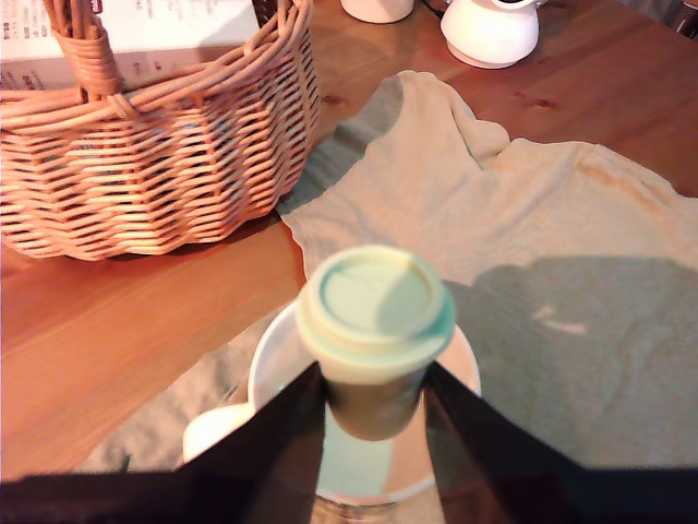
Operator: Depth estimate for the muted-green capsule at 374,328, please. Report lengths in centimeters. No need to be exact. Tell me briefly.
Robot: 10 cm or so.
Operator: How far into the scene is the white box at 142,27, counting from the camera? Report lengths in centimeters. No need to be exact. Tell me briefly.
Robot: 23 cm, roughly.
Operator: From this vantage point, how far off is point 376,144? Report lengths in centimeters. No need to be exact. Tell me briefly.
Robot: It's 35 cm away.
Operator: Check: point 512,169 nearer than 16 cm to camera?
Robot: no
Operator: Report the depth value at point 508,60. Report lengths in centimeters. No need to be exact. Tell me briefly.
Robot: The camera is 41 cm from point 508,60.
